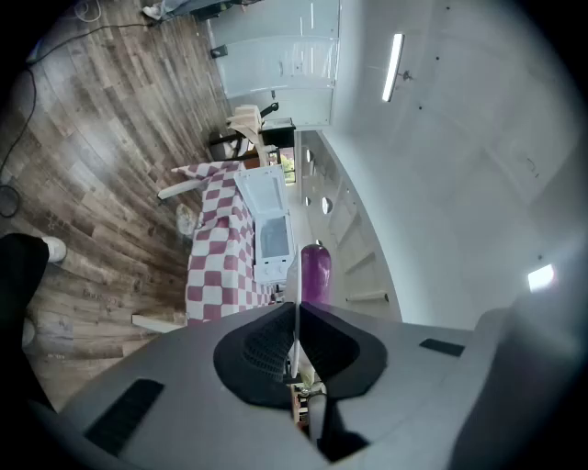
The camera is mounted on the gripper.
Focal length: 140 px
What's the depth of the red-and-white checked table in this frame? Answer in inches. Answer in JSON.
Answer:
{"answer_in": 20.9}
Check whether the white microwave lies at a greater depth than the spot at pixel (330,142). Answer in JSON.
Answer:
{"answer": false}
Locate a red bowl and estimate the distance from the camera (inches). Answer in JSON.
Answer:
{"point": null, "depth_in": null}
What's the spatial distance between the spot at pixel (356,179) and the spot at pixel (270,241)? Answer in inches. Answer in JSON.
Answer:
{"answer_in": 84.8}
